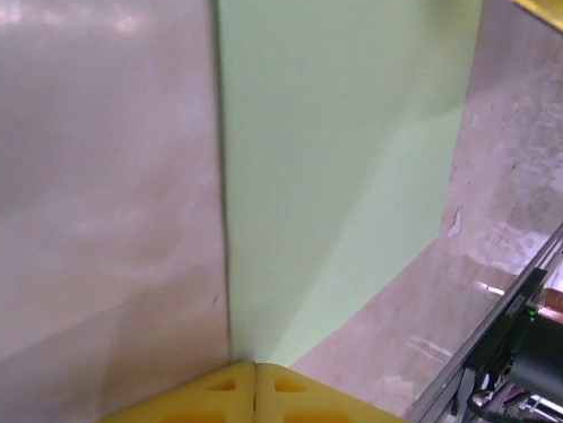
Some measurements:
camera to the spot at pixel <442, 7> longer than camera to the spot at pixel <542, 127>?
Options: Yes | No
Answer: No
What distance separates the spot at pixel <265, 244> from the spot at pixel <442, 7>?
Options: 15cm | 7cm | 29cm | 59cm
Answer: 7cm
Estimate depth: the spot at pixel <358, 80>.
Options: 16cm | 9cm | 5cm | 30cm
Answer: 9cm
